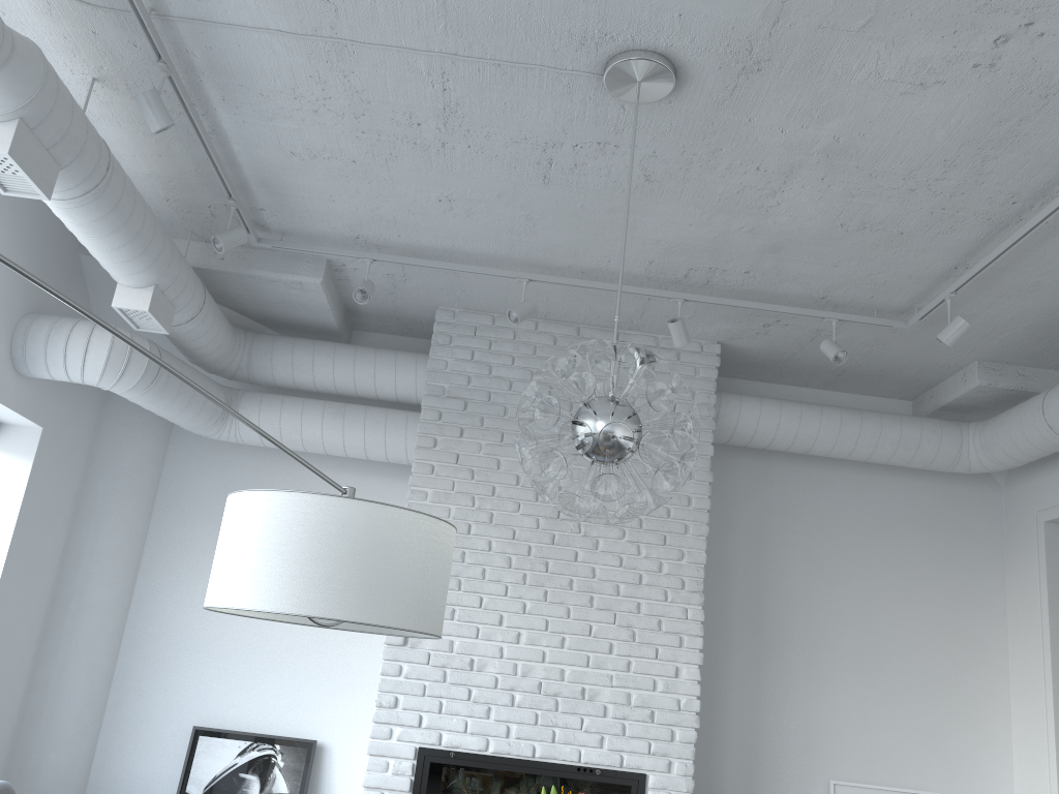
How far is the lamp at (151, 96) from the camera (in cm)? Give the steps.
Endpoints: (158, 59), (165, 130)
Real span ≈ 25.4 cm
Span in pixels = sqrt((165 - 158)^2 + (130 - 59)^2) = 71 px
Focal length ≈ 920 px
Distance from the camera = focal length * real span / span in pixels = 920 * 25.4 / 71 = 329.1 cm
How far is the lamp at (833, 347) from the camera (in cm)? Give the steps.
Endpoints: (831, 320), (844, 362)
Real span ≈ 22.4 cm
Span in pixels = sqrt((844 - 831)^2 + (362 - 320)^2) = 44 px
Distance from the camera = focal length * real span / span in pixels = 920 * 22.4 / 44 = 468.4 cm
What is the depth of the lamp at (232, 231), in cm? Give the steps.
Endpoints: (228, 201), (248, 240)
Real span ≈ 20.0 cm
Span in pixels = sqrt((248 - 228)^2 + (240 - 201)^2) = 44 px
Distance from the camera = focal length * real span / span in pixels = 920 * 20.0 / 44 = 418.2 cm
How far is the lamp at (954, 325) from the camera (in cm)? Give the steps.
Endpoints: (953, 294), (941, 342)
Real span ≈ 23.1 cm
Span in pixels = sqrt((953 - 941)^2 + (342 - 294)^2) = 49 px
Distance from the camera = focal length * real span / span in pixels = 920 * 23.1 / 49 = 433.7 cm
